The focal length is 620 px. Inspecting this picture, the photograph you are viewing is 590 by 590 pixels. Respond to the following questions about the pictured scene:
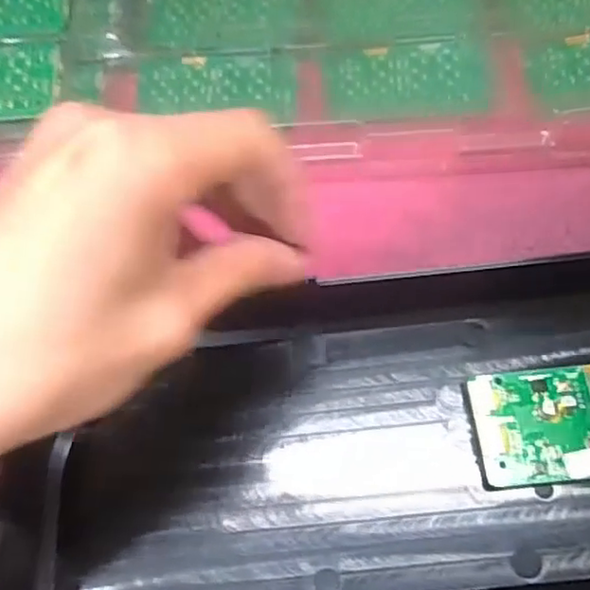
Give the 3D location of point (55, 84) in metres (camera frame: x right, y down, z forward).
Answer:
(-0.136, -0.119, 0.351)

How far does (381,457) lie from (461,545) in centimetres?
4.7

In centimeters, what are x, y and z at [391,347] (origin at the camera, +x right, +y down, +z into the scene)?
(4.7, 2.5, 30.1)

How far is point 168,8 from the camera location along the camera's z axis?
0.390m

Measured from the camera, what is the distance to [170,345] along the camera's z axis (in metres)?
0.170

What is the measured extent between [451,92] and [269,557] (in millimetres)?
261

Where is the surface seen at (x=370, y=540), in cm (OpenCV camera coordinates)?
(3.2, 10.2, 26.4)

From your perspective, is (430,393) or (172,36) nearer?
(430,393)

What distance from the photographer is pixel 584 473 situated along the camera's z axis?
0.265m

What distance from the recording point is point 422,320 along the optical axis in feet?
0.989

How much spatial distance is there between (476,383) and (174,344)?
6.28 inches

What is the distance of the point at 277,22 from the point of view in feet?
1.238

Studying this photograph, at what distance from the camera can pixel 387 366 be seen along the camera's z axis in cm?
29.7

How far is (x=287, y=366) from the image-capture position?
299 mm

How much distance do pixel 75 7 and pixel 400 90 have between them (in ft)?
0.673

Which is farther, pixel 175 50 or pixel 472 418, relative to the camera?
pixel 175 50

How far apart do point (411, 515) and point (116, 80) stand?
287 millimetres

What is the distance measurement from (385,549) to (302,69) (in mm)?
259

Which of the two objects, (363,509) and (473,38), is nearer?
(363,509)

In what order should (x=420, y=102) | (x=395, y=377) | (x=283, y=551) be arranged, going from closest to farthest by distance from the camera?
(x=283, y=551)
(x=395, y=377)
(x=420, y=102)

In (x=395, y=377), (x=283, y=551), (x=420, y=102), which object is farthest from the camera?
(x=420, y=102)

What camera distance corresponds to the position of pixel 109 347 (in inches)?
6.14

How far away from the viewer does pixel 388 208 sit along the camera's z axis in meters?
0.323
